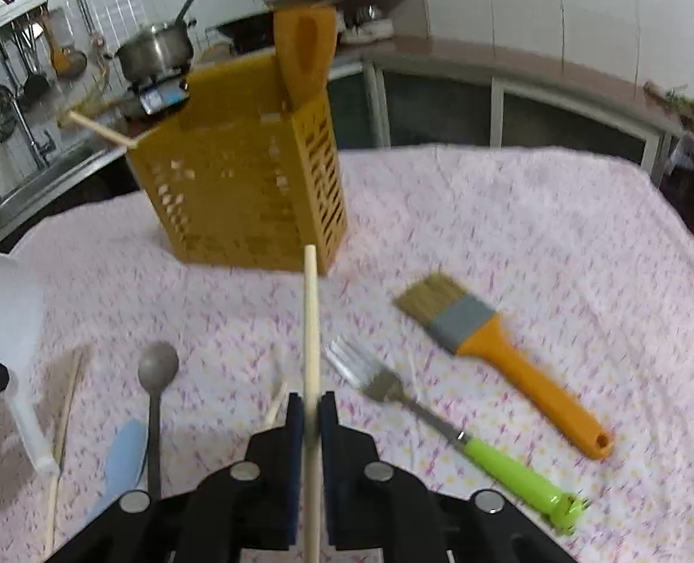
Operator: how far between the holder near (x=244, y=187) and the wooden chopstick near (x=309, y=322)
A rough figure will do.
Robot: 6 inches
Operator: how far between the metal spoon near (x=156, y=386) and the wooden spatula near (x=305, y=51)
A rough figure will do.
Robot: 11 inches
Operator: how far between the green-handled fork near (x=447, y=432) and the blue scoop near (x=128, y=459)
A rough figure will do.
Robot: 8 inches
